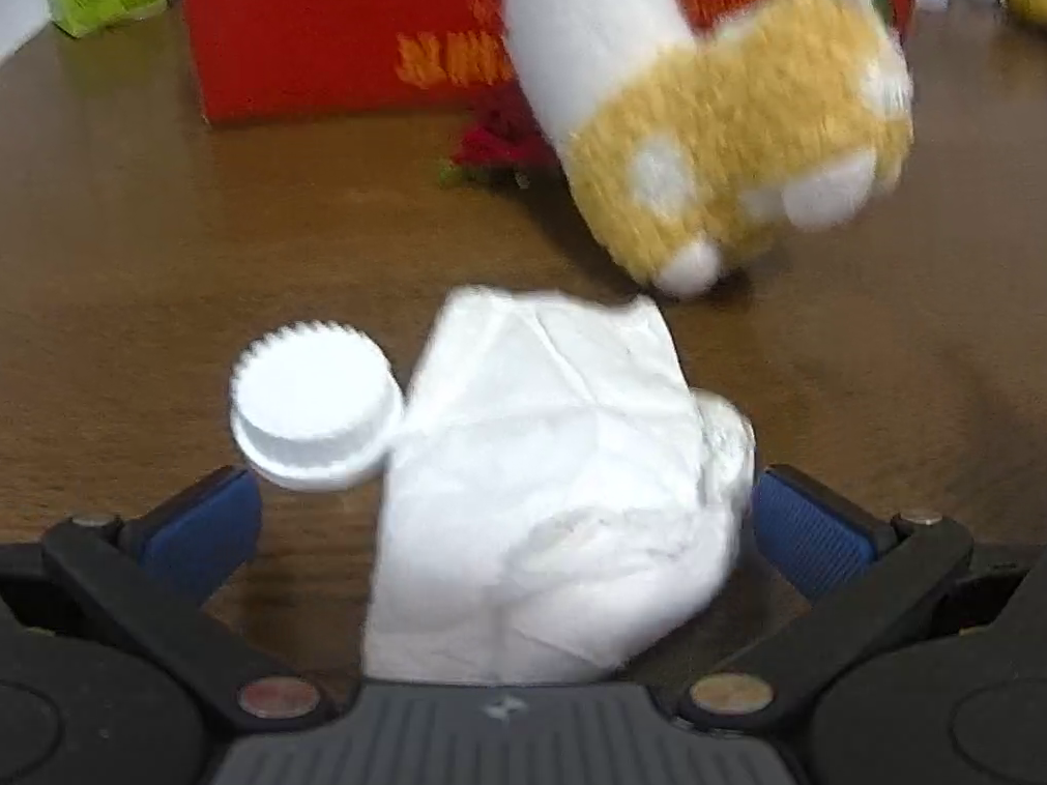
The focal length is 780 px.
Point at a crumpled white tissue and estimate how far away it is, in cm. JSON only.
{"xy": [554, 502], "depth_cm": 14.0}
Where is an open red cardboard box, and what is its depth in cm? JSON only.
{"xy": [347, 36], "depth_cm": 29.7}
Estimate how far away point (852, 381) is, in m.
0.195
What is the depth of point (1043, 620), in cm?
6.1
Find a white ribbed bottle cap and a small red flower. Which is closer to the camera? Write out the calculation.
White ribbed bottle cap: at (316, 409), depth ≈ 16.6 cm
Small red flower: at (502, 140), depth ≈ 26.4 cm
Depths: 16.6 < 26.4
Answer: white ribbed bottle cap
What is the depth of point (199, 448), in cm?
17.5
